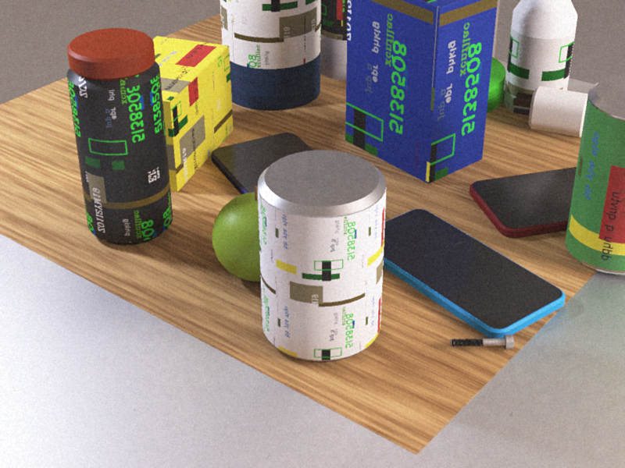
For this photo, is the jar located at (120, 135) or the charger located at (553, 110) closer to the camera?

The jar

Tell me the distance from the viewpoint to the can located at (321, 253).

About 58 centimetres

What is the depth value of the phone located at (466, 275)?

About 69 centimetres

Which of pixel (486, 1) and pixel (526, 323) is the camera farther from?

Pixel (486, 1)

